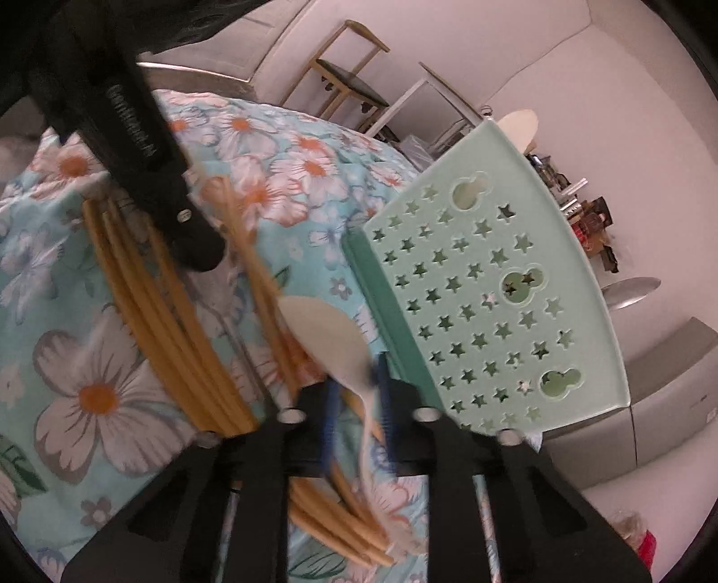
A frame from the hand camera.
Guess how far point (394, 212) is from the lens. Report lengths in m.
0.179 metres
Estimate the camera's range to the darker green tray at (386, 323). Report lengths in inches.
7.5 inches
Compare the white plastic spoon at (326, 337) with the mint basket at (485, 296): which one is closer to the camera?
The white plastic spoon
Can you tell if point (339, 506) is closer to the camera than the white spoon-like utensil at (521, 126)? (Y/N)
Y
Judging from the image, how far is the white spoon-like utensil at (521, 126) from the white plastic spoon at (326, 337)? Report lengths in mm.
183 millimetres
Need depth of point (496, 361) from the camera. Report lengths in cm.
14.3 centimetres
